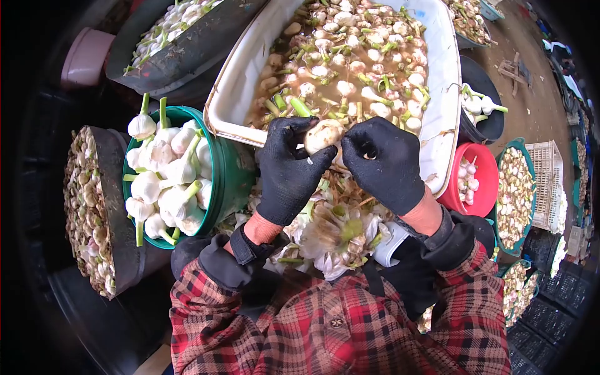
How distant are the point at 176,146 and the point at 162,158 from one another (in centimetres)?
3.4

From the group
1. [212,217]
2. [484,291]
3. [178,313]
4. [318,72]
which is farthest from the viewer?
[318,72]

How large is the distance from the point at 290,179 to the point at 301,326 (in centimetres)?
20.1

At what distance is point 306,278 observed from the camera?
0.41 metres

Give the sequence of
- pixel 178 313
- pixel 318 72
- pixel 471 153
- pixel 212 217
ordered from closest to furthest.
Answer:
pixel 178 313
pixel 212 217
pixel 318 72
pixel 471 153

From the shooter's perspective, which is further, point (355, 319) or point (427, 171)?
point (427, 171)

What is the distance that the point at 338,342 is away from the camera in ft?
0.51

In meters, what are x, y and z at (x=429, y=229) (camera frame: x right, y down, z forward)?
(0.143, 0.044, 0.203)

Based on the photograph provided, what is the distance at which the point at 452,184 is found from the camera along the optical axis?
453 mm

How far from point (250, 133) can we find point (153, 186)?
0.21 metres

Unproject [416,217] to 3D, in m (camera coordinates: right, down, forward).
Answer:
(0.122, 0.029, 0.203)

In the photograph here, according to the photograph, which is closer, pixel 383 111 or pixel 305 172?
pixel 305 172

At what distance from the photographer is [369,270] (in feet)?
1.37

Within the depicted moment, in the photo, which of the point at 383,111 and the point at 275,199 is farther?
the point at 383,111

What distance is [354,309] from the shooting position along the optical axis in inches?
8.66

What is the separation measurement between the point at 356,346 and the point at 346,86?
52.6 centimetres

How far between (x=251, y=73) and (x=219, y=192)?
285 millimetres

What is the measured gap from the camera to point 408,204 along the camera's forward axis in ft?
0.65

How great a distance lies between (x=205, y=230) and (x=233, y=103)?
26.3 cm

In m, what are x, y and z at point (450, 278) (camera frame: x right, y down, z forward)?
(0.199, 0.124, 0.206)

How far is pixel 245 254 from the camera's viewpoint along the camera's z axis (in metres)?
0.21

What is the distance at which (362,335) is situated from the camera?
18.3 cm

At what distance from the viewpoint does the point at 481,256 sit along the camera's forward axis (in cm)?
19.0
